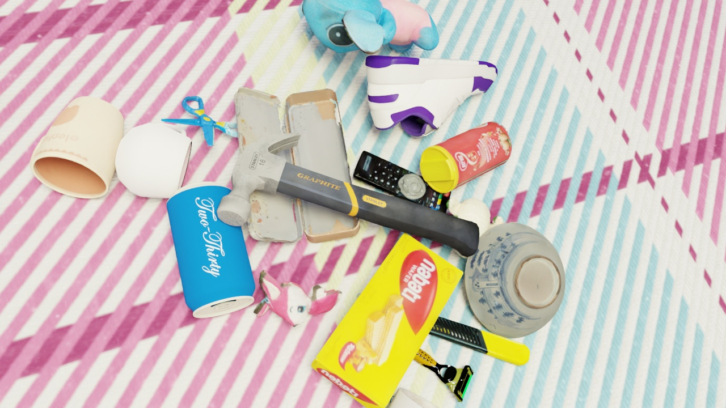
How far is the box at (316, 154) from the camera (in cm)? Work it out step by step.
Edges: (296, 93), (296, 241)
True size parallel to the image plane ≈ 19.6 cm
Size in the image = 241 - 93 = 148 px
Focal length ≈ 520 px
Distance = focal length × true size / size in the image = 520 × 19.6 / 148 = 68.9 cm
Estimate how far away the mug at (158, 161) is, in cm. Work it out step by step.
Edges: (114, 160), (189, 160)
True size parallel to the image plane ≈ 9.2 cm
Size in the image = 189 - 114 = 75 px
Distance = focal length × true size / size in the image = 520 × 9.2 / 75 = 63.8 cm
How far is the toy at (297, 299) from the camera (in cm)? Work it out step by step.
Edges: (258, 280), (337, 301)
True size parallel to the image plane ≈ 9.5 cm
Size in the image = √((337 - 258)² + (301 - 280)²) = 82 px
Distance = focal length × true size / size in the image = 520 × 9.5 / 82 = 60.2 cm
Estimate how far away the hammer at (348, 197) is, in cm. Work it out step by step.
Edges: (221, 200), (478, 234)
True size parallel to the image plane ≈ 31.7 cm
Size in the image = √((478 - 221)² + (234 - 200)²) = 259 px
Distance = focal length × true size / size in the image = 520 × 31.7 / 259 = 63.6 cm
